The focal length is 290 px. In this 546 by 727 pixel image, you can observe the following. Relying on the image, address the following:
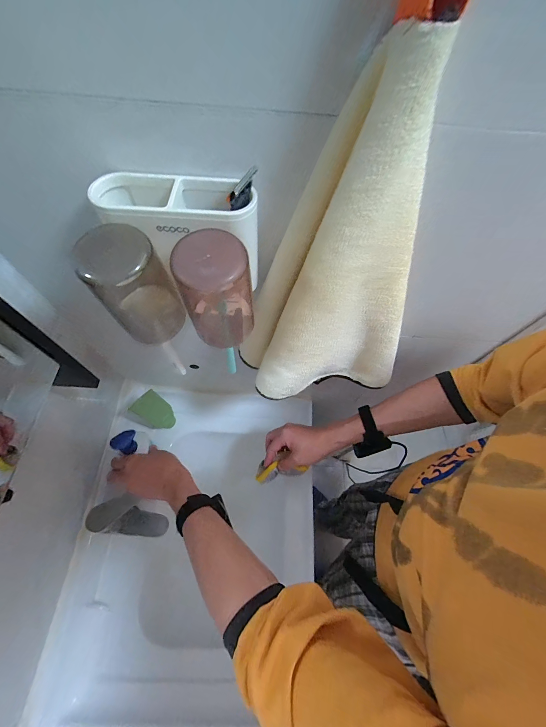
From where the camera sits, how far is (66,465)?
0.559m

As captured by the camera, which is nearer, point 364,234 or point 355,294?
point 364,234

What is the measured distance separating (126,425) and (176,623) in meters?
0.416

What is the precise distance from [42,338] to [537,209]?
1.799 ft

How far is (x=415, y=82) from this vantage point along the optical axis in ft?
0.565

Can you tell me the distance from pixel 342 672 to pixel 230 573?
0.173 metres

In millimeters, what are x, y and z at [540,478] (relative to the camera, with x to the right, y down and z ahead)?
(226, 97, 243)

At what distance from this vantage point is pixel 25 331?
0.979 feet

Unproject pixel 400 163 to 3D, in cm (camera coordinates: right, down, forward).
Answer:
(9.4, -14.7, 21.1)

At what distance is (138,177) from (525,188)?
37.3 cm

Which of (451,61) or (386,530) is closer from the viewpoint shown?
(451,61)

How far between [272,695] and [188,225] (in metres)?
0.416

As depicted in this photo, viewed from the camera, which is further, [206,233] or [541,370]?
[541,370]

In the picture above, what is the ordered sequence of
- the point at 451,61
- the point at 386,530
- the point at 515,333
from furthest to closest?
1. the point at 386,530
2. the point at 515,333
3. the point at 451,61

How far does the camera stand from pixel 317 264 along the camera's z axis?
11.06 inches

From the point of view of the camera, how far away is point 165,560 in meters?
0.624

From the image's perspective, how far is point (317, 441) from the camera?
0.534m

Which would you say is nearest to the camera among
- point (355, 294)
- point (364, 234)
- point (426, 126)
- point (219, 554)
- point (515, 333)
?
point (426, 126)

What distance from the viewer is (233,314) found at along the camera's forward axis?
0.304 meters

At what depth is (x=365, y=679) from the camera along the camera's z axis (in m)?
0.223

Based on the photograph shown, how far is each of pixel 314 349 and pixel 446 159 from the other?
226 millimetres

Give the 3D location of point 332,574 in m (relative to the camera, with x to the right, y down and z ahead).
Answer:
(0.175, 0.624, 0.850)

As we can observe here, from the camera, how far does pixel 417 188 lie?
0.791ft
